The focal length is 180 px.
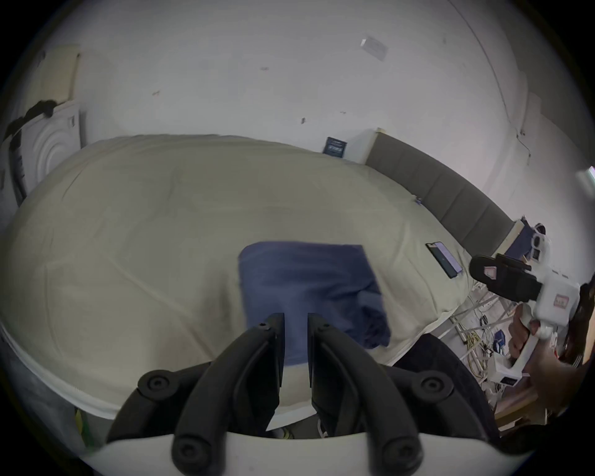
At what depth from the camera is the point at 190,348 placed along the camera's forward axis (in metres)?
0.15

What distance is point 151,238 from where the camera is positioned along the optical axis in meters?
0.23

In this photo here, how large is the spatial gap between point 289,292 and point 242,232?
178mm

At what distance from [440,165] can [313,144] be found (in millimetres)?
862

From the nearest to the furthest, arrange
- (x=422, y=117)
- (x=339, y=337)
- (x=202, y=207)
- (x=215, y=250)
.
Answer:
(x=339, y=337) < (x=215, y=250) < (x=202, y=207) < (x=422, y=117)

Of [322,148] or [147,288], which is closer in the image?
[147,288]

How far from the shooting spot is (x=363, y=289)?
0.714ft

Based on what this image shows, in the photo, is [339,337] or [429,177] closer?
[339,337]

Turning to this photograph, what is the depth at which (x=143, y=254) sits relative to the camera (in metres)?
0.21

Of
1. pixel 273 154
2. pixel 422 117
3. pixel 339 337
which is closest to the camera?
pixel 339 337

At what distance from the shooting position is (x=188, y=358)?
0.469 ft

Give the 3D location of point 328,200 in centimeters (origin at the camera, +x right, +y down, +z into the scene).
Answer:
(9.2, -11.8, 52.5)

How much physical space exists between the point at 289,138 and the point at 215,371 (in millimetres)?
1266

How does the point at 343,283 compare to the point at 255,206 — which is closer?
the point at 343,283

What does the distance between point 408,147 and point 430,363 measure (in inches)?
45.54

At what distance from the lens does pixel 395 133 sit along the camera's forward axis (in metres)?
1.24

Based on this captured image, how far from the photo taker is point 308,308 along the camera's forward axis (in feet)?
0.56

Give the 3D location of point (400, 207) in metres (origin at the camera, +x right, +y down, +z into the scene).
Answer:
(0.465, -0.140, 0.705)

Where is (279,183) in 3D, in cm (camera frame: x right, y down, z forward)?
(-5.5, -16.6, 51.3)

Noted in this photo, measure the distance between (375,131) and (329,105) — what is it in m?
0.45

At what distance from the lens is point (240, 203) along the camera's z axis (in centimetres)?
37.8

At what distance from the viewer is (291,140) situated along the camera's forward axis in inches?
43.15

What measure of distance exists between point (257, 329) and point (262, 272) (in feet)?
0.41
